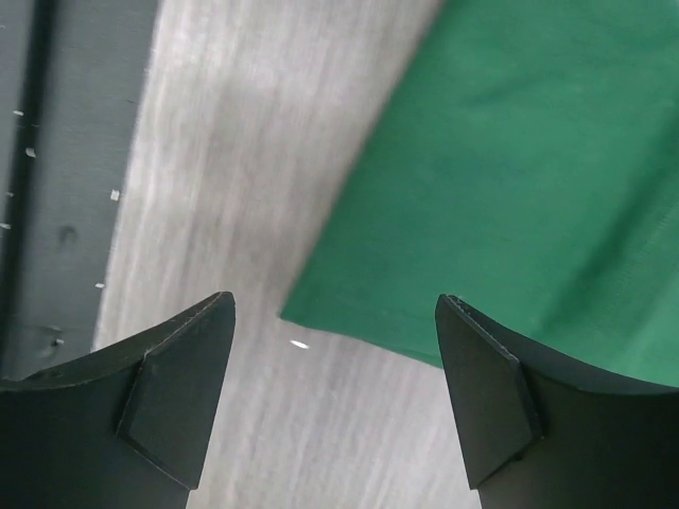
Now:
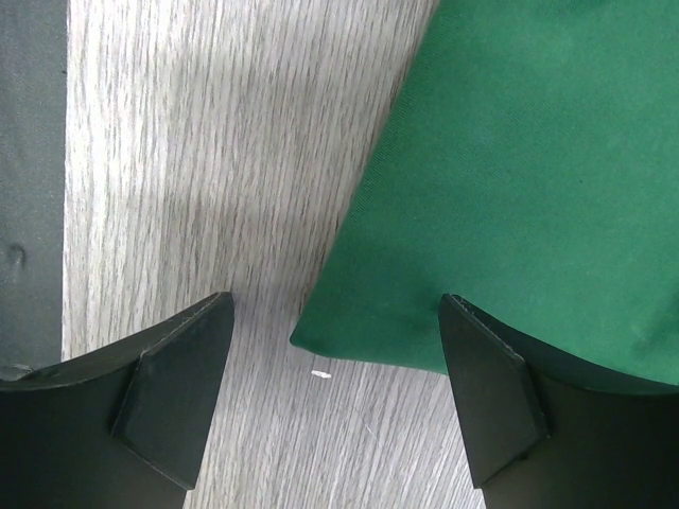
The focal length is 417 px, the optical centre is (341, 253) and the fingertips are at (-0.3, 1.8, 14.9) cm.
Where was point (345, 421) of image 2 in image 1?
[315, 387]
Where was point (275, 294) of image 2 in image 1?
[269, 275]
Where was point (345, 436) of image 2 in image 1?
[314, 400]
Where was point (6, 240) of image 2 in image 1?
[61, 221]
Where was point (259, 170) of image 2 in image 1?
[266, 182]
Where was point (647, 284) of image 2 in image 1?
[540, 286]
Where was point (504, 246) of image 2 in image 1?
[435, 251]
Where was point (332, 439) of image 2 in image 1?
[304, 402]
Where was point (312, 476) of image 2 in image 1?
[285, 434]
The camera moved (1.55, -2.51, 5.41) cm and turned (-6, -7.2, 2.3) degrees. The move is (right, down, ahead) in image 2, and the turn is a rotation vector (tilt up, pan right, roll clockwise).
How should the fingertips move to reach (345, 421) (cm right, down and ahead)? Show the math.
Same point in image 1: (315, 387)
Lens distortion: small
Corrected for the turn = (315, 387) rotated by (6, 7.2, -2.3) degrees = (372, 340)
Parallax in y = 340 - 421 = -81 px
Pixels from centre = 340 - 253 = 87 px
Depth = (focal length × move down - pixels from centre × move ahead) / parallax = (417 × (-2.51) - 87 × 5.41) / (-81) = (-1046.67 - 470.67) / (-81) = -1517.34 / (-81) = 18.7 cm
Right of the camera = (x - centre x) × depth / focal length = (345 - 341) × 18.7 / 417 = 0.2 cm
Down from the camera = (y - centre y) × depth / focal length = (421 - 253) × 18.7 / 417 = 7.5 cm
Offset = (right, down, depth) - fingertips = (0.2, 7.5, 18.7) - (-0.3, 1.8, 14.9) = (0.5, 5.7, 3.8) cm
Would closing now pinch that exact spot? no
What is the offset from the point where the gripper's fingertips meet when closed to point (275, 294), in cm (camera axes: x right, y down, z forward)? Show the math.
Same point in image 1: (269, 275)
Lens distortion: small
Corrected for the turn = (269, 275) rotated by (6, 7.2, -2.3) degrees = (322, 233)
Parallax in y = 233 - 294 = -61 px
Pixels from centre = 233 - 253 = -20 px
Depth = (focal length × move down - pixels from centre × move ahead) / parallax = (417 × (-2.51) - (-20) × 5.41) / (-61) = (-1046.67 - (-108.2)) / (-61) = -938.47 / (-61) = 15.4 cm
Right of the camera = (x - centre x) × depth / focal length = (275 - 341) × 15.4 / 417 = -2.4 cm
Down from the camera = (y - centre y) × depth / focal length = (294 - 253) × 15.4 / 417 = 1.5 cm
Offset = (right, down, depth) - fingertips = (-2.4, 1.5, 15.4) - (-0.3, 1.8, 14.9) = (-2.1, -0.3, 0.5) cm
Would closing now pinch that exact spot? maybe
